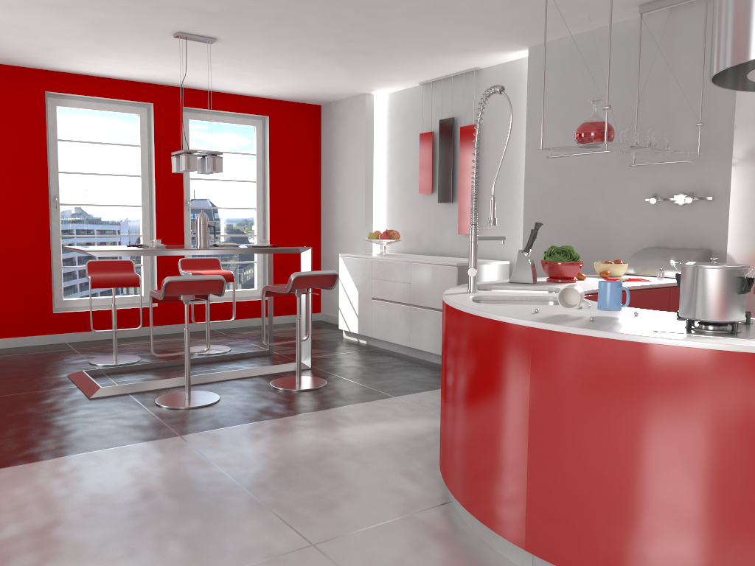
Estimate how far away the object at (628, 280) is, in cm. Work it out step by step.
Edges: (600, 280), (650, 280)
Real span ≈ 29.4 cm
Span in the image = 650 − 600 = 50 px
Focal length ≈ 650 px
Distance = focal length × real span / span in the image = 650 × 29.4 / 50 = 382.2 cm
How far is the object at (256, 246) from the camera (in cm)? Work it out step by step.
Edges: (244, 246), (271, 246)
Real span ≈ 21.3 cm
Span in the image = 271 − 244 = 27 px
Distance = focal length × real span / span in the image = 650 × 21.3 / 27 = 512.8 cm
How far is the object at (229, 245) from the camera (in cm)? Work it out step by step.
Edges: (214, 245), (239, 245)
Real span ≈ 20.3 cm
Span in the image = 239 − 214 = 25 px
Distance = focal length × real span / span in the image = 650 × 20.3 / 25 = 527.8 cm
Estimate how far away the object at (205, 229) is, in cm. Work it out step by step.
Edges: (202, 211), (202, 248)
Real span ≈ 29.6 cm
Span in the image = 248 − 211 = 37 px
Distance = focal length × real span / span in the image = 650 × 29.6 / 37 = 520.0 cm
